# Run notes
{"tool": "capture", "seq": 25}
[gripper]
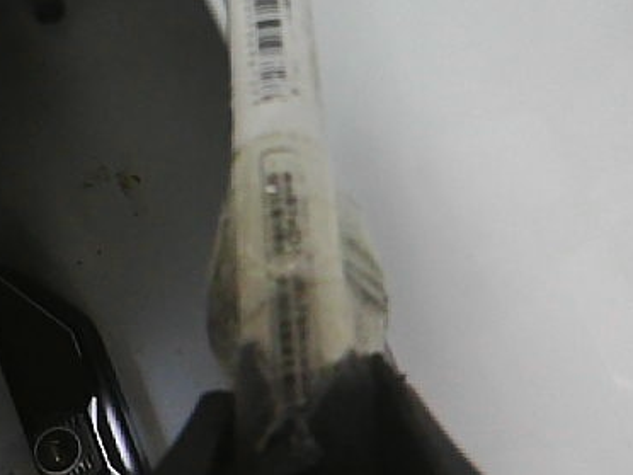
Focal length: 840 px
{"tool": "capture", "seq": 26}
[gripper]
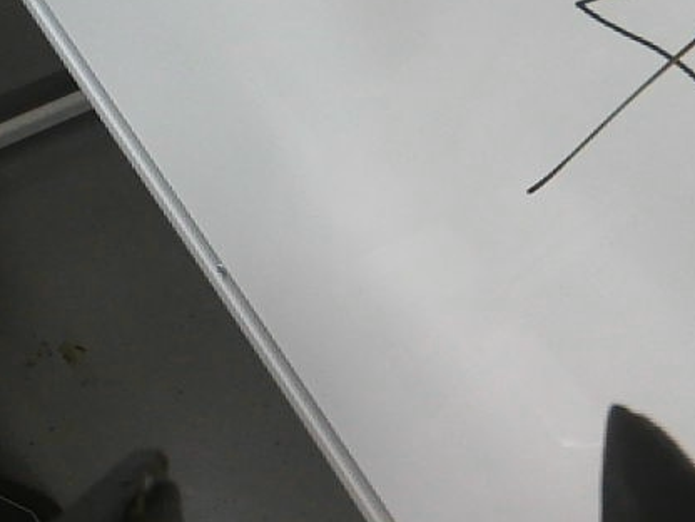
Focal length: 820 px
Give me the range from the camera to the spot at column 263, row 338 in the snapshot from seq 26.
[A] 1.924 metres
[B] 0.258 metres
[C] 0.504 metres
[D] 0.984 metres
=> [C] 0.504 metres
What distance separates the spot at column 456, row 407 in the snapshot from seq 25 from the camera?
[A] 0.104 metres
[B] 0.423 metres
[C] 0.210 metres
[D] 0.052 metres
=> [B] 0.423 metres
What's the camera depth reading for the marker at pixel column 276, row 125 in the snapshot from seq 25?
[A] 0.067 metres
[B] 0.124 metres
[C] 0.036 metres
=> [B] 0.124 metres
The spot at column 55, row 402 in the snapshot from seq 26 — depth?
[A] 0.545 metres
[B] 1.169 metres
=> [B] 1.169 metres
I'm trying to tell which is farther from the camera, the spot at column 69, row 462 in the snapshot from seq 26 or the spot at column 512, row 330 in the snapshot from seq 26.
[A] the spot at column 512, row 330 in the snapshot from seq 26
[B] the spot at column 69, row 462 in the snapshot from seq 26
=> [B] the spot at column 69, row 462 in the snapshot from seq 26
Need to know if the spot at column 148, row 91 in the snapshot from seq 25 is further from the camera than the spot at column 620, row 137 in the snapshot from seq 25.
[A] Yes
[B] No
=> [A] Yes
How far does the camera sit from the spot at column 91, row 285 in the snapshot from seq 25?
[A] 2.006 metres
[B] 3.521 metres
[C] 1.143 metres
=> [C] 1.143 metres
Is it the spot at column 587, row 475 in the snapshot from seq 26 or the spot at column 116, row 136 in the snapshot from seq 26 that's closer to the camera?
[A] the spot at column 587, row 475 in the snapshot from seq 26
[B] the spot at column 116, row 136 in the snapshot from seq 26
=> [A] the spot at column 587, row 475 in the snapshot from seq 26
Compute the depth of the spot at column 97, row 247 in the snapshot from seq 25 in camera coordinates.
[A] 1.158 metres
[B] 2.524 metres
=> [A] 1.158 metres
